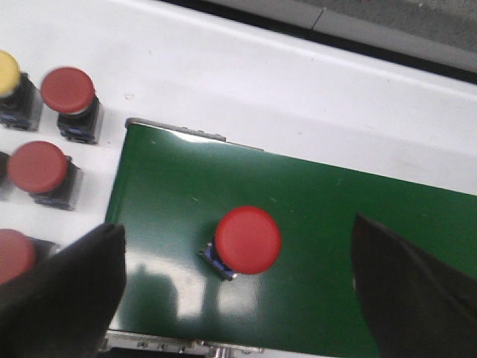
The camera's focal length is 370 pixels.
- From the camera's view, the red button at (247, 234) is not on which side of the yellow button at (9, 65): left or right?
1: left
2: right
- 1
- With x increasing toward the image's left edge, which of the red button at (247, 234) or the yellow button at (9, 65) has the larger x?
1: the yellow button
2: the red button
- 1
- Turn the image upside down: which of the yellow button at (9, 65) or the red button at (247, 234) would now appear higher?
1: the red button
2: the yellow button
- 1
